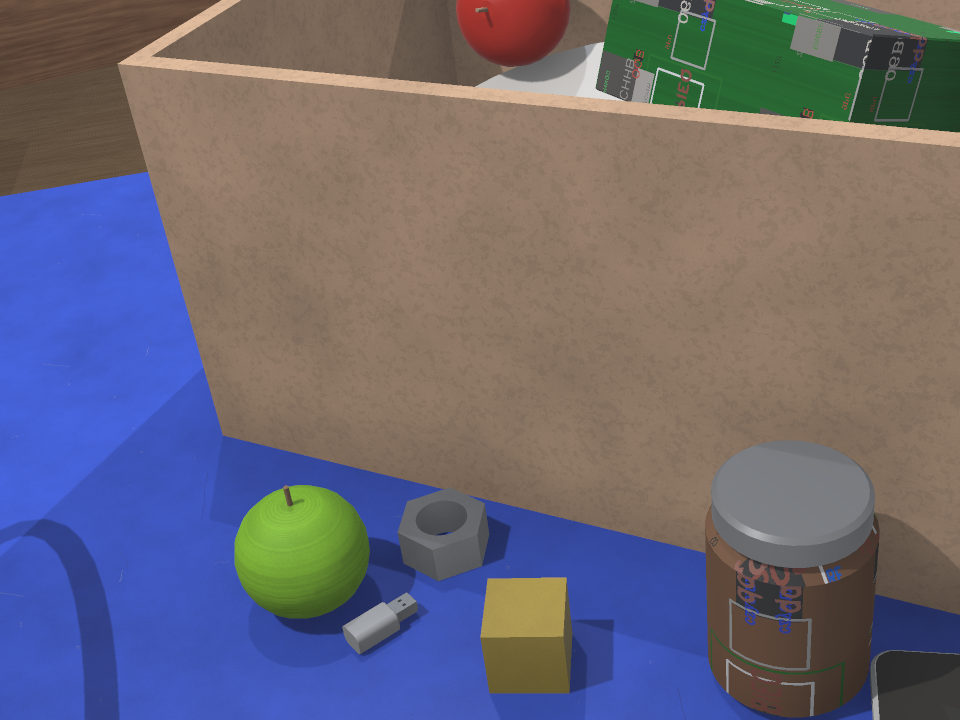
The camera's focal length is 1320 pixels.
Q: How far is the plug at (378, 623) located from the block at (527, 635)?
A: ~8.1 centimeters
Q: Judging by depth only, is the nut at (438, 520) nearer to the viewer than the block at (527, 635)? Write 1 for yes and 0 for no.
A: 0
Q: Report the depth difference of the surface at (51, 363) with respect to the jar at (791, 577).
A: ~33.3 centimeters
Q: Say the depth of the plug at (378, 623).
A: ~59.1 centimeters
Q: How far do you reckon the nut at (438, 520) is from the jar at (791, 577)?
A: ~20.8 centimeters
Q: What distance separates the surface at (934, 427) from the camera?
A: ~52.3 centimeters
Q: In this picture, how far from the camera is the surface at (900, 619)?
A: ~57.2 centimeters
